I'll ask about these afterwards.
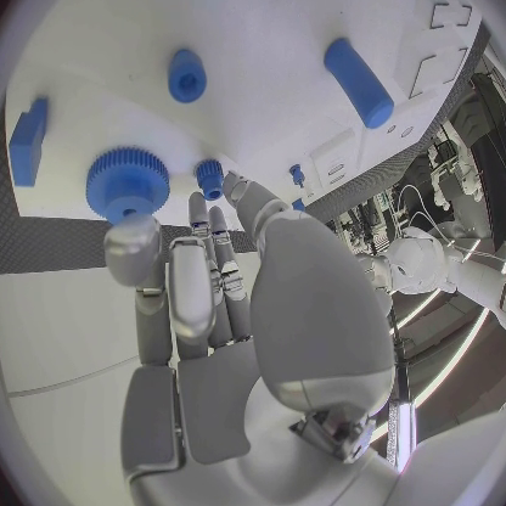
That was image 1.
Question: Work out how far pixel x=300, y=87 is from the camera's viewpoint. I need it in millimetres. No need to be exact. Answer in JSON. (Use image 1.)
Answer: {"value_mm": 76}

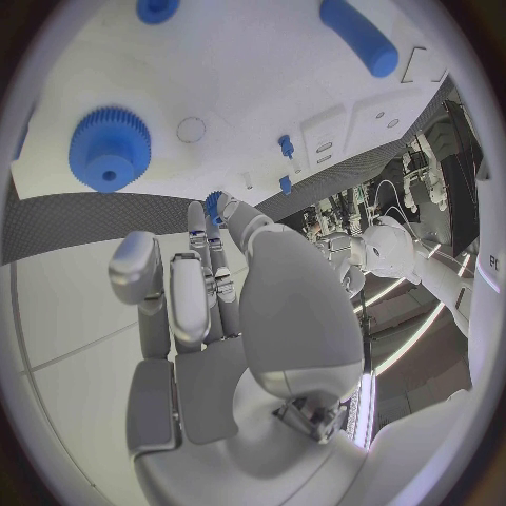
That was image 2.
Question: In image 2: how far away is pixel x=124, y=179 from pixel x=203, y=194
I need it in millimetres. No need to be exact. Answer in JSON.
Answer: {"value_mm": 133}

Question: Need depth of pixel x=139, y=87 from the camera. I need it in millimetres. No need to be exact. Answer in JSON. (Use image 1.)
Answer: {"value_mm": 49}

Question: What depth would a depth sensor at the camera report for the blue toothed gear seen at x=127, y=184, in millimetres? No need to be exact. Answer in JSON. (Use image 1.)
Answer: {"value_mm": 81}

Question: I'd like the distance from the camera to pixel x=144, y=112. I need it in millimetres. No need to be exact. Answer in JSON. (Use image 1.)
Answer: {"value_mm": 62}

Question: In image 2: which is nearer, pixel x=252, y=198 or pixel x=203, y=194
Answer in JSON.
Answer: {"value": "pixel x=203, y=194"}

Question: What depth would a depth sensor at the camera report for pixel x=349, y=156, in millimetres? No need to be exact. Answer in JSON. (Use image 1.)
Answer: {"value_mm": 174}

